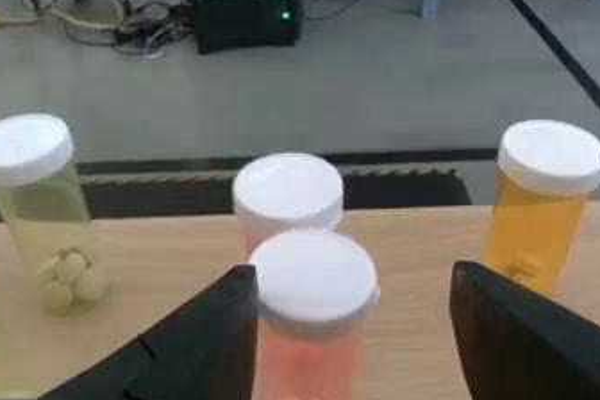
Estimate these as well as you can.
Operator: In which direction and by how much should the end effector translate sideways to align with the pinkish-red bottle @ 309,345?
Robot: 0.3 inches to the left
